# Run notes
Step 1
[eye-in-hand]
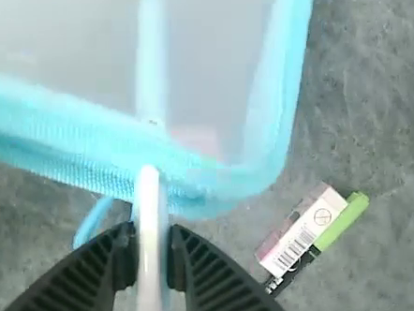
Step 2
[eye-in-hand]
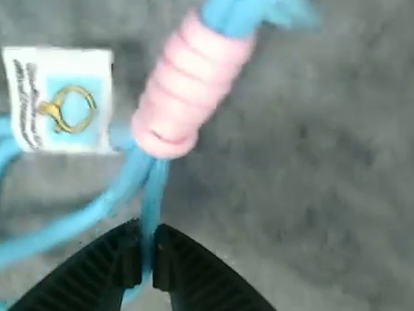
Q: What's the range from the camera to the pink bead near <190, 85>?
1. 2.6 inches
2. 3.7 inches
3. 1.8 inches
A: 2. 3.7 inches
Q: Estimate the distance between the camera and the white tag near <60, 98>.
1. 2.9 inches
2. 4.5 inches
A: 2. 4.5 inches
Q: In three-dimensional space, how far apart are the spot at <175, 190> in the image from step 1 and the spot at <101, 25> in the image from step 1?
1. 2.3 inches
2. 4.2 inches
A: 2. 4.2 inches
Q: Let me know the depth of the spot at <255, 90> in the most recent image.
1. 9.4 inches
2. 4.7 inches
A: 2. 4.7 inches
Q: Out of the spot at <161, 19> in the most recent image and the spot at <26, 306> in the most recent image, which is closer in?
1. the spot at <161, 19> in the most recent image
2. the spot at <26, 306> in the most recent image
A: 2. the spot at <26, 306> in the most recent image
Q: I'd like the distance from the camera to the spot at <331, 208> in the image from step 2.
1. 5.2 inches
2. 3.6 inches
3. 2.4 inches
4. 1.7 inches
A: 1. 5.2 inches
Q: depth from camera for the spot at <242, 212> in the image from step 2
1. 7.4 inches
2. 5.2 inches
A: 2. 5.2 inches
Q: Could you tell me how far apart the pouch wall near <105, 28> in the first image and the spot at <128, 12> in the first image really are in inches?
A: 0.6 inches
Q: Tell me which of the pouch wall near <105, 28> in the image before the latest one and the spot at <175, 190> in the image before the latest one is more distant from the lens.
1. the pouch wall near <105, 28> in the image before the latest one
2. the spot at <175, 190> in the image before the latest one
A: 1. the pouch wall near <105, 28> in the image before the latest one
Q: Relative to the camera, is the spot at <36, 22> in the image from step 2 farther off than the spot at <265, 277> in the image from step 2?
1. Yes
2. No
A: 2. No
